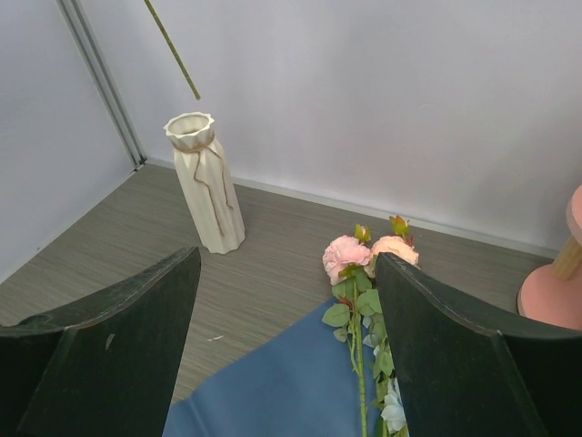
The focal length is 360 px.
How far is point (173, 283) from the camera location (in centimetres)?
11.9

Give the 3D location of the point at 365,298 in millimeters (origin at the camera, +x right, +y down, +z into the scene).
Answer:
(100, 110, 491)

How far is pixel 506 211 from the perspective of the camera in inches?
23.26

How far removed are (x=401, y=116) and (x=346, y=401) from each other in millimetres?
423

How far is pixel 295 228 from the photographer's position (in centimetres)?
67.0

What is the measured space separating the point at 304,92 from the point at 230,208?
0.23 meters

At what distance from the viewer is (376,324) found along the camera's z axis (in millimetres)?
480

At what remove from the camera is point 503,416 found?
0.215 feet

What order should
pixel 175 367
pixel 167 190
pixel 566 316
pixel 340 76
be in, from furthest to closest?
pixel 167 190, pixel 340 76, pixel 566 316, pixel 175 367

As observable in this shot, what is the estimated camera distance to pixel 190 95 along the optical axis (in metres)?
0.72

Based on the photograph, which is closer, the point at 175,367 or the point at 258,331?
the point at 175,367

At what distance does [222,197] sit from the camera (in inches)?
21.95

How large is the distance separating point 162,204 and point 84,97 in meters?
0.29

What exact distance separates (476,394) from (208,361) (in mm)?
480

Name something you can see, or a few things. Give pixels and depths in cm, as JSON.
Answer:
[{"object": "vase", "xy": [205, 187], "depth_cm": 53.1}]

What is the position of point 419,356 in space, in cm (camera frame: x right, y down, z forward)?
(3.6, 3.9, 10.0)

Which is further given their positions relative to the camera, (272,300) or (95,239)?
(95,239)

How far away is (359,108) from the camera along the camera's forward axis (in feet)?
1.92
